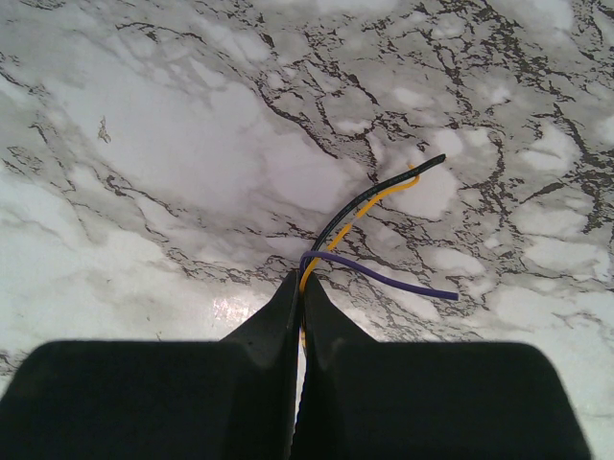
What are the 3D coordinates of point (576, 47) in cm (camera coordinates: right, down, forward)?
(8.6, -5.8, 11.8)

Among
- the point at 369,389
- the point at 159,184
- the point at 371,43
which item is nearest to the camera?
the point at 369,389

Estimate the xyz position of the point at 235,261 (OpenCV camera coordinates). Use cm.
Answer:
(-2.9, 1.2, 15.1)

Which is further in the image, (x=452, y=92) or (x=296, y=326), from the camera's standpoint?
(x=452, y=92)

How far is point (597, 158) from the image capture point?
129mm

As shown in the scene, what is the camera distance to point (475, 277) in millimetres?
146

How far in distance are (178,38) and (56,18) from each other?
0.04 metres

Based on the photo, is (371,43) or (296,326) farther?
(371,43)

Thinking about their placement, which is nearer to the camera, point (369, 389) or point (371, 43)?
point (369, 389)

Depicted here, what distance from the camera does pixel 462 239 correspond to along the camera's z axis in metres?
0.14

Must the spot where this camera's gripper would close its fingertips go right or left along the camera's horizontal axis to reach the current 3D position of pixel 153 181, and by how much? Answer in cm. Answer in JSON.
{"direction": "left", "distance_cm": 5.2}

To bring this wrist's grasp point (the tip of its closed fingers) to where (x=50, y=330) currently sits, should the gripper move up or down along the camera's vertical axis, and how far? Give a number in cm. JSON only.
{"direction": "down", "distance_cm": 2.7}

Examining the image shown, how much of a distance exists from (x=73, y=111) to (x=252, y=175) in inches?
2.74

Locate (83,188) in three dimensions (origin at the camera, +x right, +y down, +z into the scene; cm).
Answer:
(-8.7, -1.7, 14.6)

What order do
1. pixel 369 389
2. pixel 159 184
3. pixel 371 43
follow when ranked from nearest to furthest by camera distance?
pixel 369 389 < pixel 371 43 < pixel 159 184

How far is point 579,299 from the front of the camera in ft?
0.48

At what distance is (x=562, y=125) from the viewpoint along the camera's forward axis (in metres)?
0.13

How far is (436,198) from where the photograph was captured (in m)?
0.14

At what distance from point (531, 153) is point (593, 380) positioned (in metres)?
0.10

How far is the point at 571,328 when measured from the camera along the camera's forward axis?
15.0 cm

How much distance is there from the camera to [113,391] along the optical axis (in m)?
0.03

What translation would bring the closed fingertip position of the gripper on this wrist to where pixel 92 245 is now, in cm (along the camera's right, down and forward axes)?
(-8.2, -1.2, 0.4)

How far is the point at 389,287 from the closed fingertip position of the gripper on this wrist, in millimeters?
39

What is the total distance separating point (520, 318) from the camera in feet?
0.49

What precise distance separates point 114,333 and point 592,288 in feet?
0.65

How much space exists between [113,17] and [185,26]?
0.03 meters
